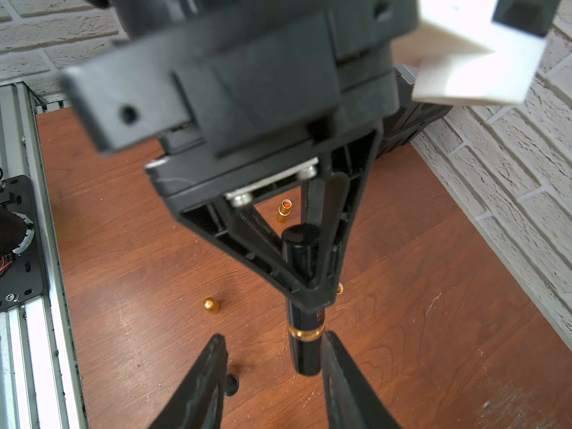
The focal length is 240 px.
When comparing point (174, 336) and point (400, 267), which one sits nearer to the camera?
point (174, 336)

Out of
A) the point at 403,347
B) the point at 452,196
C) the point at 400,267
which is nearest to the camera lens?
the point at 403,347

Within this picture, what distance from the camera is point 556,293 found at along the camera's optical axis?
0.46 m

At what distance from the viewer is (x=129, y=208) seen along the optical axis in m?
0.39

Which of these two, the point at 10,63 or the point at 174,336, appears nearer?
the point at 174,336

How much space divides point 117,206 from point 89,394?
0.811 feet

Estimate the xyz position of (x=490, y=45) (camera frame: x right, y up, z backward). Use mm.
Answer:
(61, 47, -74)

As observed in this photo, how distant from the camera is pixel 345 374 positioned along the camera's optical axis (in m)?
0.07

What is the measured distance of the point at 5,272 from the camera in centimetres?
32.5

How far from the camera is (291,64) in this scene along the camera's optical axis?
1.93 inches

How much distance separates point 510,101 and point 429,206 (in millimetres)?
478

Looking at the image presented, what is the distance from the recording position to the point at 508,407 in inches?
15.37

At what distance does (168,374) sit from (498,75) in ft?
1.37

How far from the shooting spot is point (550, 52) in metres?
0.36

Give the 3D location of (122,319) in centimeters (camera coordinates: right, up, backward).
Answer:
(-23.6, -14.0, -33.9)

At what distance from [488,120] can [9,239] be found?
31.05 inches

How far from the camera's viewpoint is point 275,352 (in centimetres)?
35.9
